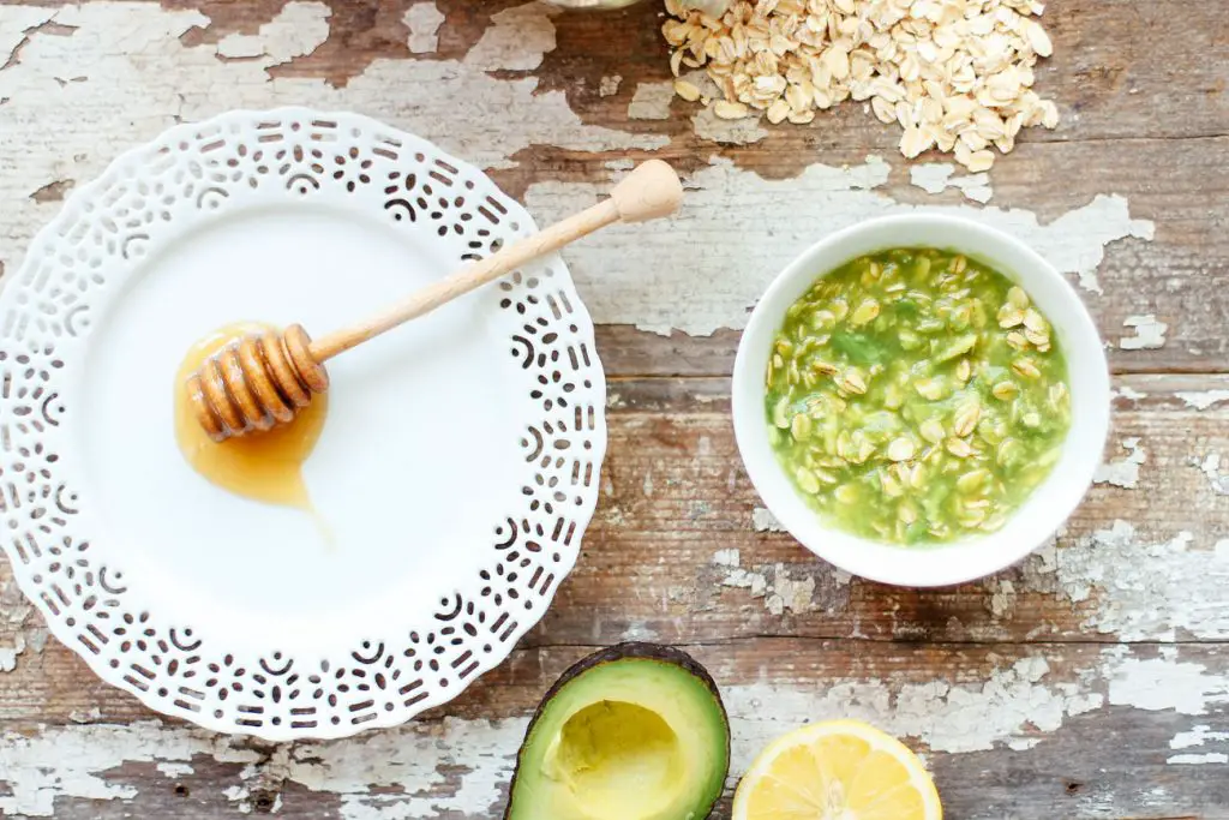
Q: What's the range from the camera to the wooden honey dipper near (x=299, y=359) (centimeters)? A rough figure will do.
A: 55 cm
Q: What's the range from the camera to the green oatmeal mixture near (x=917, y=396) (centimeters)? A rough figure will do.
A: 55 cm
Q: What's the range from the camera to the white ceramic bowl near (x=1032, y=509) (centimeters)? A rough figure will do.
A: 55 cm
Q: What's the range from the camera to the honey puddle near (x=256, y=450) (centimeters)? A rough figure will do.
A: 56 cm
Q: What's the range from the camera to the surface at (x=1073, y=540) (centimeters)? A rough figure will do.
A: 59 cm
